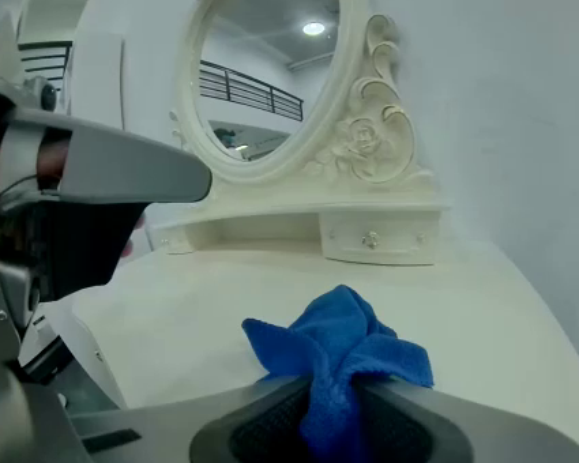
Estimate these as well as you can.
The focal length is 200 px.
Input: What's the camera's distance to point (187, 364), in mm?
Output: 153 millimeters
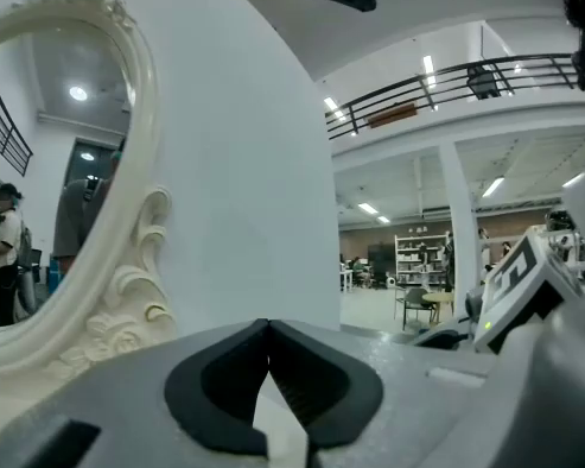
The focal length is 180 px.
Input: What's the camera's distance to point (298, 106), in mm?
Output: 667 millimeters
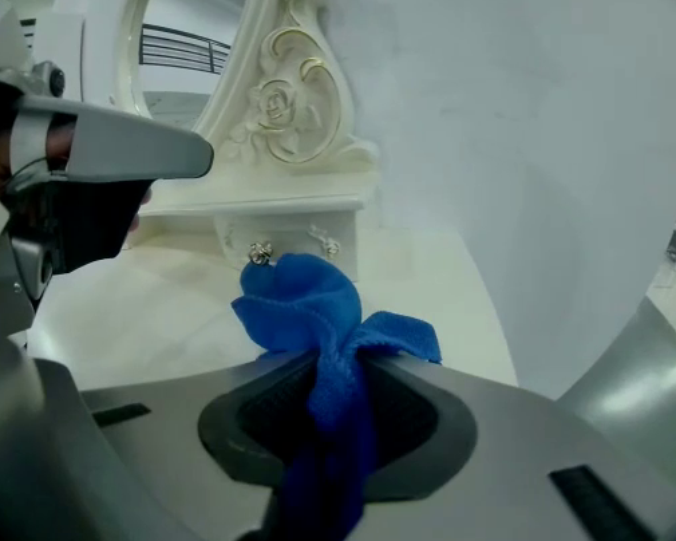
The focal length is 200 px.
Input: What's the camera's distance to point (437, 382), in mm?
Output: 67 millimeters
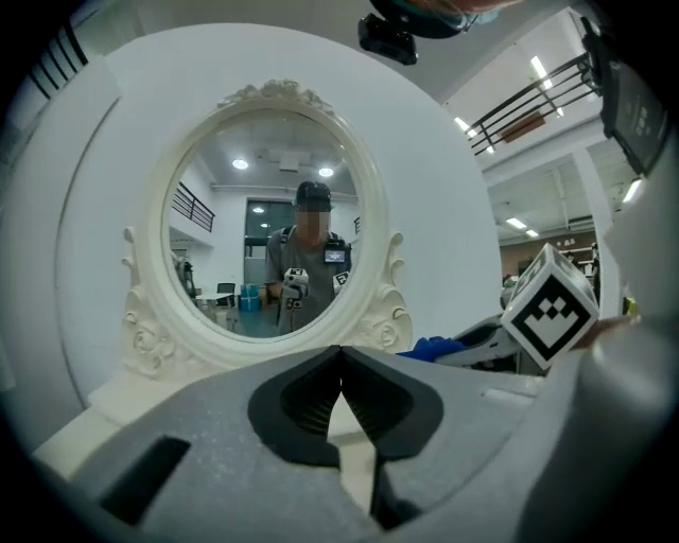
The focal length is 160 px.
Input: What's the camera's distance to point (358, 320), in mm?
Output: 303 millimeters
